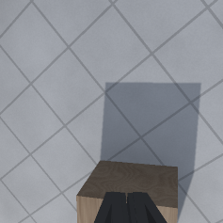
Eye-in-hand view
closer to camera (the point at 106,9 vs the point at 24,212) = The point at 106,9
viewer distance to the point at 110,166 = 18 centimeters
the point at 204,159 depth from viewpoint = 18 centimeters
point-to-point distance the point at 185,39–the point at 218,80 = 3 centimeters
depth to the point at 185,39 = 17 centimeters
